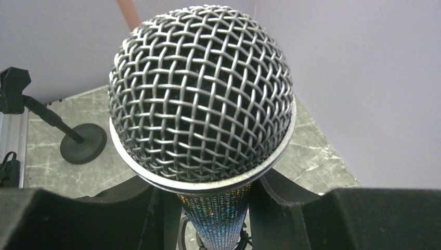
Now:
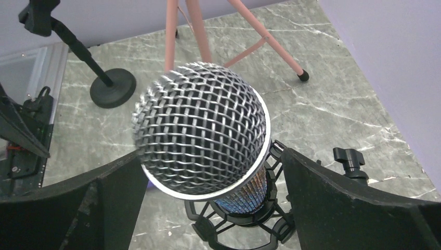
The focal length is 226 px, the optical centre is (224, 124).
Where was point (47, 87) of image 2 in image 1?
[12, 152]
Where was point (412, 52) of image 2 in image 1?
[332, 91]
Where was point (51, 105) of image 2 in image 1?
[18, 170]
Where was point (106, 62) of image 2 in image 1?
[72, 117]
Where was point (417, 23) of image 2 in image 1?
[331, 71]
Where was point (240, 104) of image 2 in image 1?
moved
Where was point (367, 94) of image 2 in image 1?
[307, 121]
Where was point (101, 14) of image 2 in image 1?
[62, 73]
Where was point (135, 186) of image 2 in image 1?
on the gripper
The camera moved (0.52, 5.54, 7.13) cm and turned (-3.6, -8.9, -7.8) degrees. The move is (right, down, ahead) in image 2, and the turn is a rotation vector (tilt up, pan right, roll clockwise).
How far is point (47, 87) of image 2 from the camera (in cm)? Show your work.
In image 1: (12, 152)
Lens distortion: small
Without the rotation = (12, 152) rotated by (3.6, 8.9, 7.8) degrees = (70, 112)
Shift in y = 112 − 87 = 25 px
Pixels from centre = 112 − 124 = -12 px
Depth = (focal length × move down − pixels from centre × move ahead) ÷ shift = (226 × 5.54 − (-12) × 7.13) ÷ 25 = (1252.04 − (-85.56)) ÷ 25 = 1337.6 ÷ 25 = 53.5 cm
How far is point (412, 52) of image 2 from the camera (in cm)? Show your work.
In image 1: (332, 91)
Lens distortion: small
Without the rotation = (332, 91) rotated by (3.6, 8.9, 7.8) degrees = (385, 92)
Shift in y = 92 − 52 = 40 px
Pixels from centre = 92 − 124 = -32 px
Depth = (focal length × move down − pixels from centre × move ahead) ÷ shift = (226 × 5.54 − (-32) × 7.13) ÷ 40 = (1252.04 − (-228.16)) ÷ 40 = 1480.2 ÷ 40 = 37.0 cm
